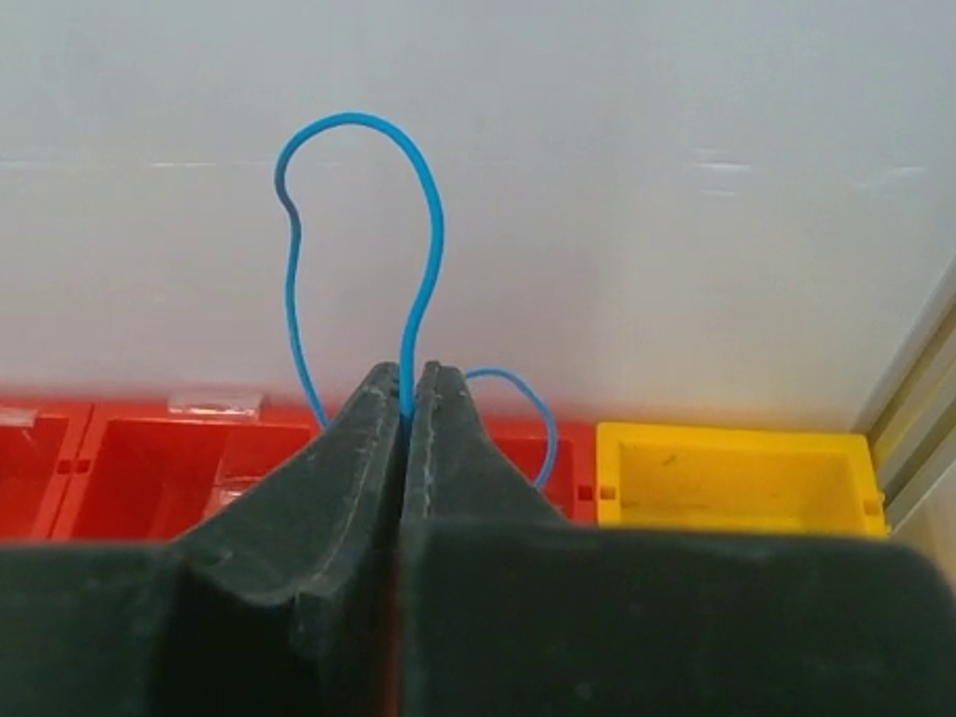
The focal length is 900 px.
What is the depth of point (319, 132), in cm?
29.4
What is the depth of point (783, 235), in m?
0.314
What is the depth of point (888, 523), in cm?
40.9
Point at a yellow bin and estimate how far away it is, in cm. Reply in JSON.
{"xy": [687, 477], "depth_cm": 43.3}
